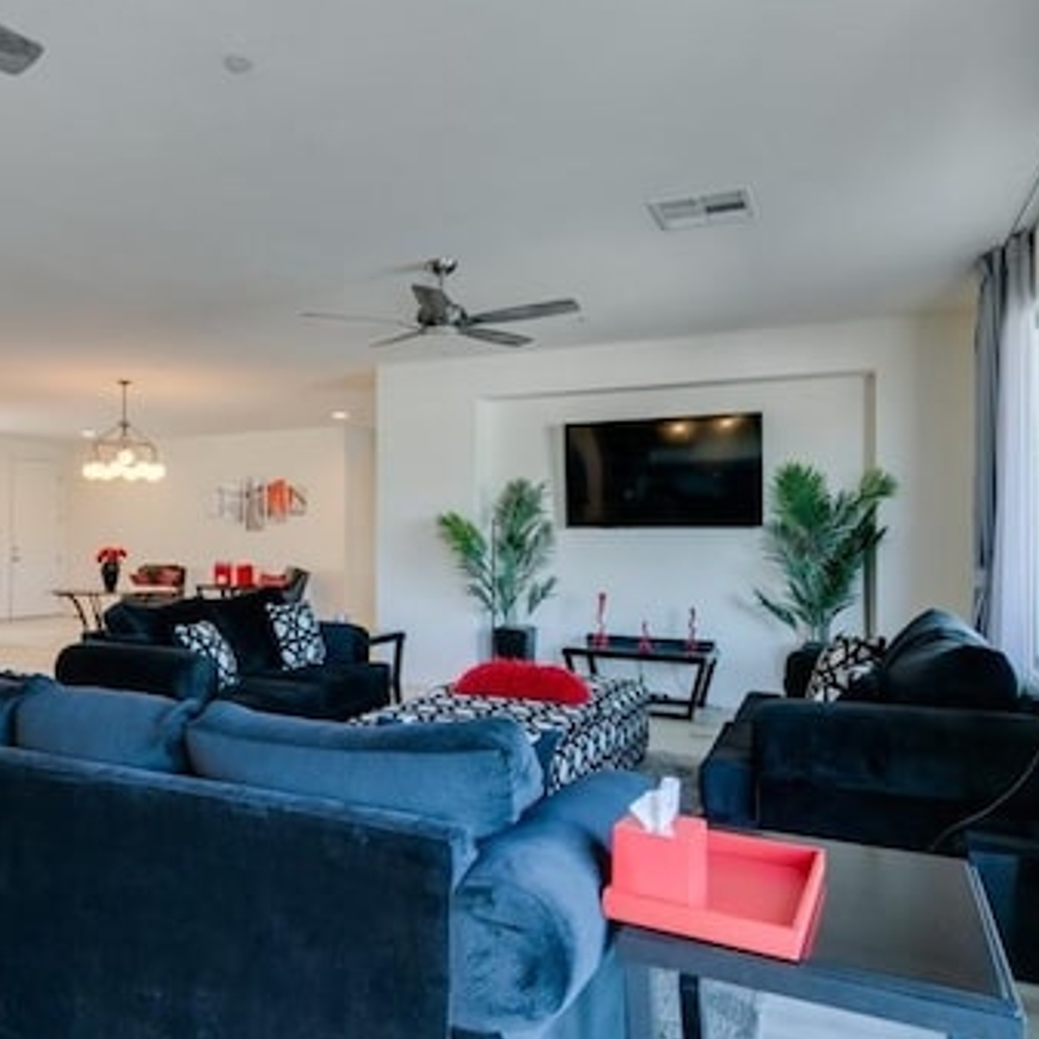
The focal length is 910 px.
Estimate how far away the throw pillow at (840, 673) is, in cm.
403.5
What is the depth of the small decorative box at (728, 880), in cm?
155.7
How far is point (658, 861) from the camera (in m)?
1.556
